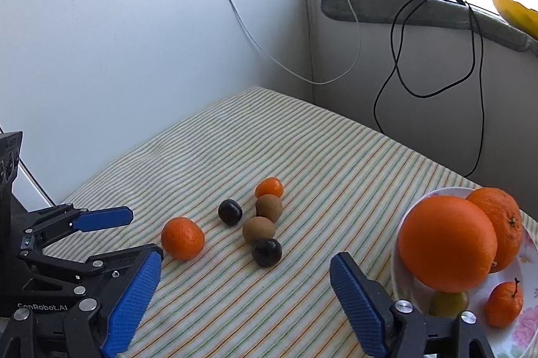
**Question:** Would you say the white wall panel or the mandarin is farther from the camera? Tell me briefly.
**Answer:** the white wall panel

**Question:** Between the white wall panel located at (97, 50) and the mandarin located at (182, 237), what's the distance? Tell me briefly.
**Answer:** Roughly 283 millimeters in a straight line.

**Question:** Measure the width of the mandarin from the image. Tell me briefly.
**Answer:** About 39 millimeters across.

